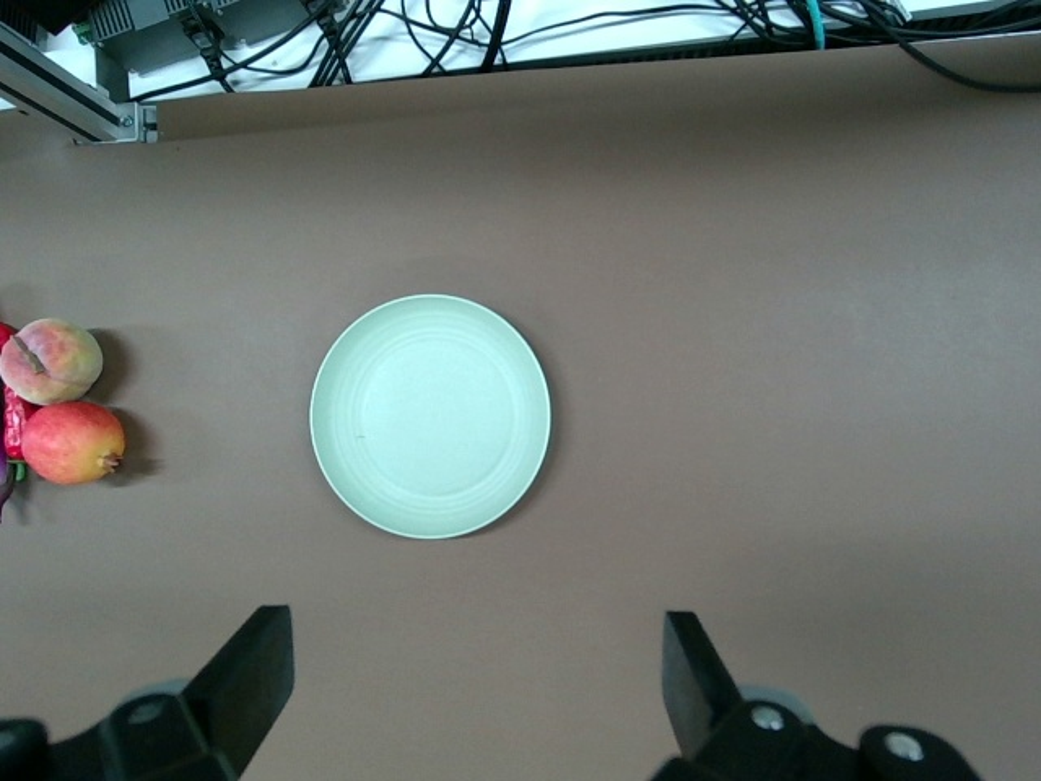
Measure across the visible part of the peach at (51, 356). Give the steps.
True size ≈ 7.7 cm
Opposite edges: (51, 319), (51, 402)
Size in pixels = 402 - 319 = 83 px
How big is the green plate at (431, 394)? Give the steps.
True size ≈ 22.8 cm
Opposite edges: (431, 295), (431, 537)
Size in pixels = 537 - 295 = 242 px
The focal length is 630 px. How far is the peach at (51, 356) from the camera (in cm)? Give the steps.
Distance from the camera = focal length × true size / size in pixels = 630 × 7.7 / 83 = 58.4 cm
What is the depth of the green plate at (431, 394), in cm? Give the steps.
Distance from the camera = focal length × true size / size in pixels = 630 × 22.8 / 242 = 59.4 cm
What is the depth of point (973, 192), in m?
0.57
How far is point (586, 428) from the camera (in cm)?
59.4
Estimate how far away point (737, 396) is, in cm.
58.3
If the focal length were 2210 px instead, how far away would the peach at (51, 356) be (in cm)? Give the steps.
Distance from the camera = focal length × true size / size in pixels = 2210 × 7.7 / 83 = 205.0 cm
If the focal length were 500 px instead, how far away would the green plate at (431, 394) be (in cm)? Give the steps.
Distance from the camera = focal length × true size / size in pixels = 500 × 22.8 / 242 = 47.1 cm
